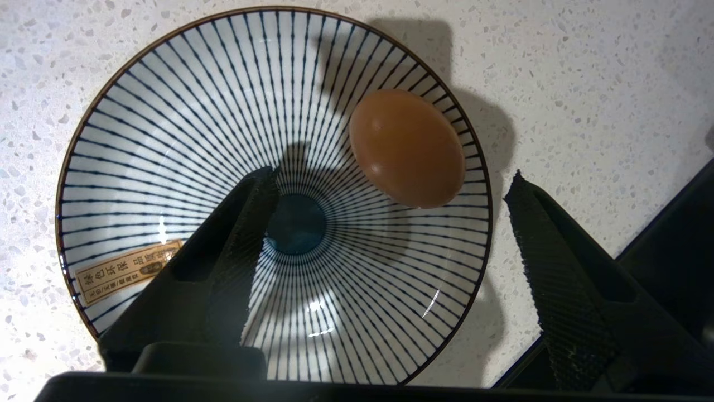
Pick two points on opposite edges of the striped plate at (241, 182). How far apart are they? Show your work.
True size ~ 18.2 cm
Opposite edges: (70, 144), (491, 239)
Size in the image = sqrt((491 - 70)**2 + (239 - 144)**2) = 432 px
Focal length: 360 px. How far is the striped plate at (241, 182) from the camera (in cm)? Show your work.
Depth = focal length * true size / size in the image = 360 * 18.2 / 432 = 15.2 cm
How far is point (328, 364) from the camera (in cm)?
17.8
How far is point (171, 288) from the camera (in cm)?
7.5
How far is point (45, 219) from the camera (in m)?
0.165
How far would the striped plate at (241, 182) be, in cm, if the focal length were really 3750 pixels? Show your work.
Depth = focal length * true size / size in the image = 3750 * 18.2 / 432 = 158.0 cm
